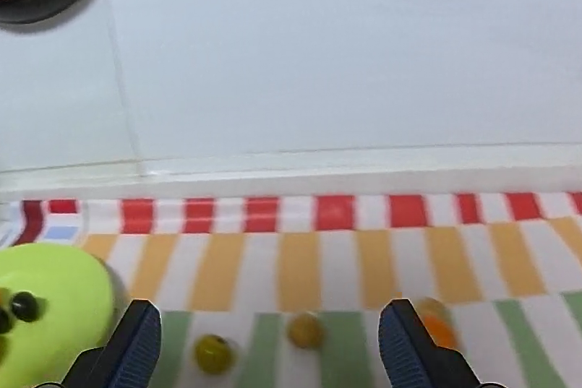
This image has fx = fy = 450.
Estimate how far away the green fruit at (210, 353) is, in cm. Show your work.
Physical span ≈ 3.1 cm
Endpoints: (197, 339), (228, 371)
Apparent span = √((228 − 197)² + (371 − 339)²) = 45 px
Depth = focal length × physical span ÷ apparent span = 450 × 3.1 ÷ 45 = 31.0 cm
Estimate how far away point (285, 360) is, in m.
0.302
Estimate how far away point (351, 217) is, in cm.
44.1
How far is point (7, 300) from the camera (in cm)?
36.0
